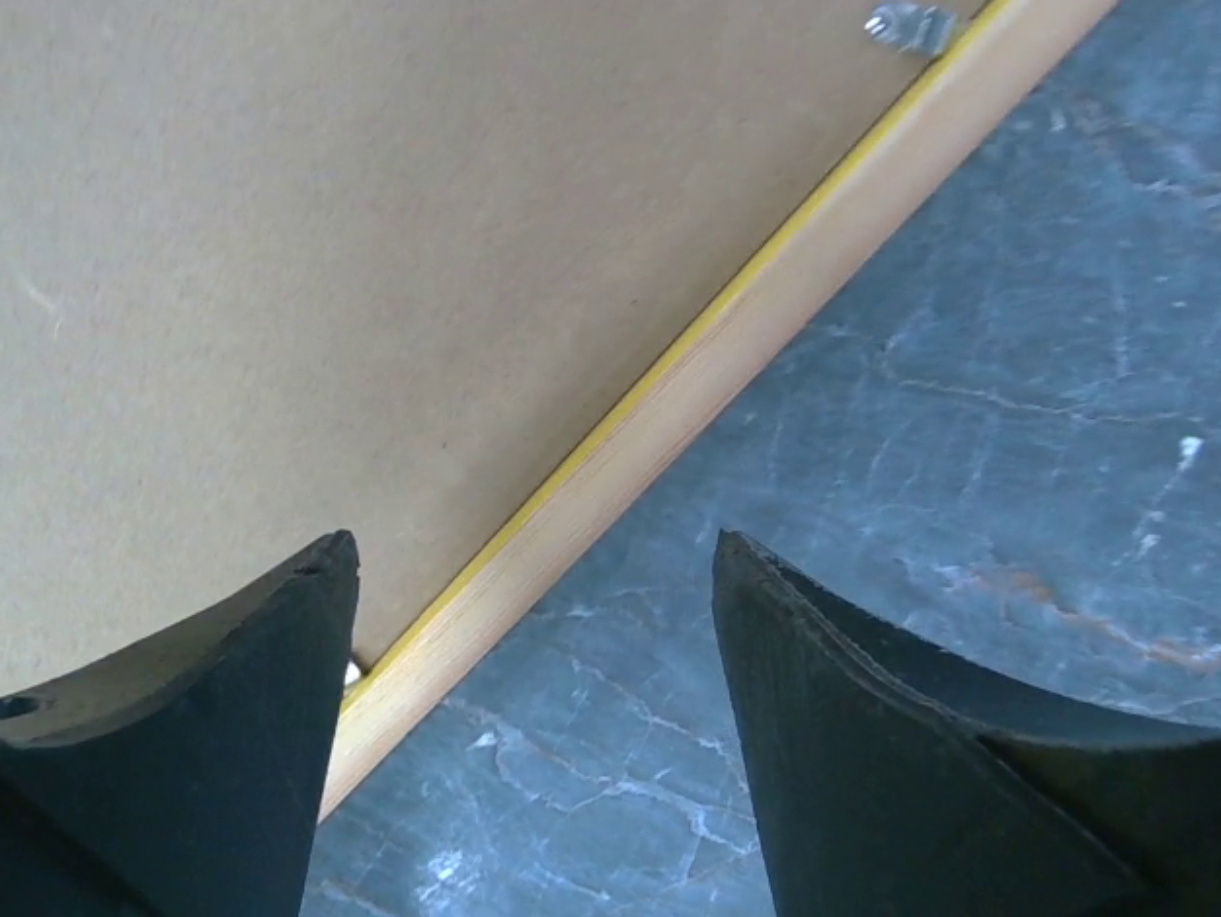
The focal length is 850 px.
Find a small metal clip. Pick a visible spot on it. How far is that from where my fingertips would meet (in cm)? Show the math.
Where the fingertips would meet: pixel (533, 549), depth ≈ 14.9 cm
Small metal clip: pixel (913, 28), depth ≈ 16.2 cm
Forward = object depth - fingertip depth = 16.2 - 14.9 = 1.3 cm
Right of the fingertips ≈ 7.4 cm
Down from the fingertips ≈ -9.9 cm
Distance = √(forward² + right² + down²) = √(1.3² + 7.4² + (-9.9)²) = 12.4 cm
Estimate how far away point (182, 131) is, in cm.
16.4
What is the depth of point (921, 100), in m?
0.164
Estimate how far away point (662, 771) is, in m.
0.226
